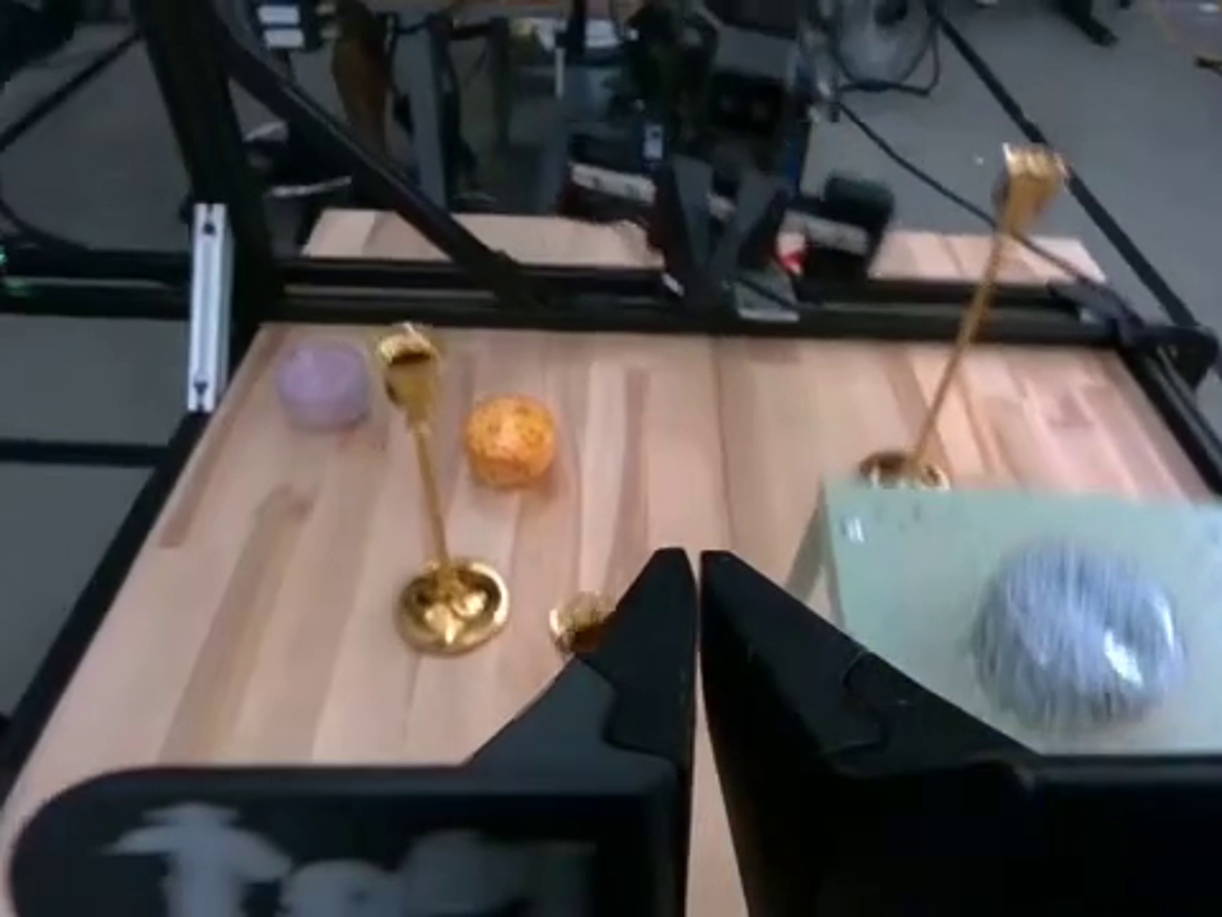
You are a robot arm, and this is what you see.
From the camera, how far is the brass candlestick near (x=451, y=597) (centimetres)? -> around 48 centimetres
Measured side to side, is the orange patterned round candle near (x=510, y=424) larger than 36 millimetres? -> yes
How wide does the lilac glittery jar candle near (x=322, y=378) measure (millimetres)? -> around 60 millimetres
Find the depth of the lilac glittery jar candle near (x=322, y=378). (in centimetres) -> around 58 centimetres
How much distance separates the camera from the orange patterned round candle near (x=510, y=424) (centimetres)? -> around 55 centimetres
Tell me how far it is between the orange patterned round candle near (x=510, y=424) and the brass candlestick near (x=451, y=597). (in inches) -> around 5 inches
